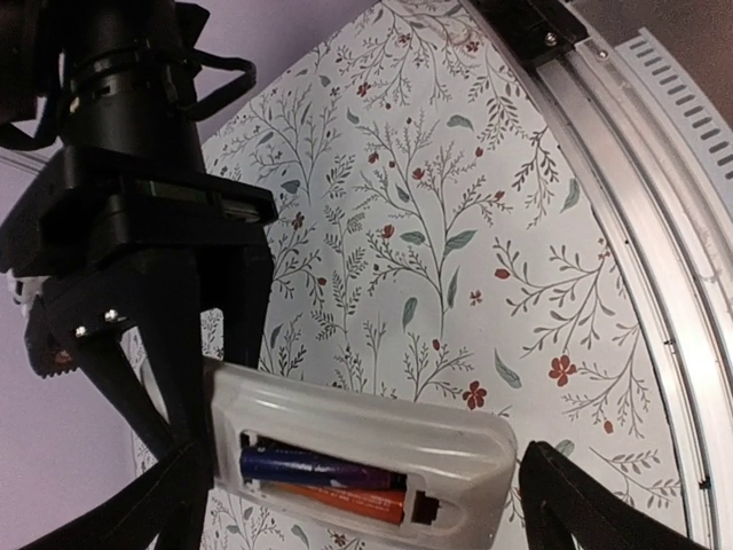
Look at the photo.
Let me know the depth of the surface at <55, 473>. The depth is 42.8 cm.
What depth does the camera see the surface at <336, 162> at? I'd estimate 39.4 cm.
Compared with the surface at <237, 204>, is the surface at <81, 267> closer to the camera? Reply YES or NO. YES
Is the separation between the surface at <601, 260> and the camera under 30 cm? Reply YES or NO. YES
need distance the surface at <118, 229> to the surface at <237, 204> I get 6.2 cm.
What distance is there between the surface at <81, 267> and the surface at <494, 447>? It's about 12.5 cm.
